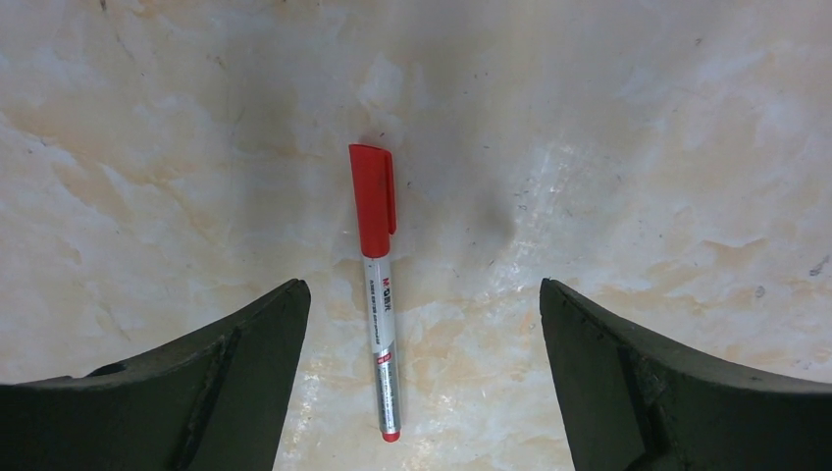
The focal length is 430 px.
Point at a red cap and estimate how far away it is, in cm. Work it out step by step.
Location: (371, 159)
Edges: (369, 146), (382, 255)
Apparent size = sqrt((382 - 369)^2 + (255 - 146)^2) = 110 px
Real size: about 4.0 cm
Distance = focal length * real size / apparent size = 430 * 4.0 / 110 = 15.6 cm
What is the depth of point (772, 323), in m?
0.193
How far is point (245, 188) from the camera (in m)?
0.156
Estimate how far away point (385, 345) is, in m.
0.175
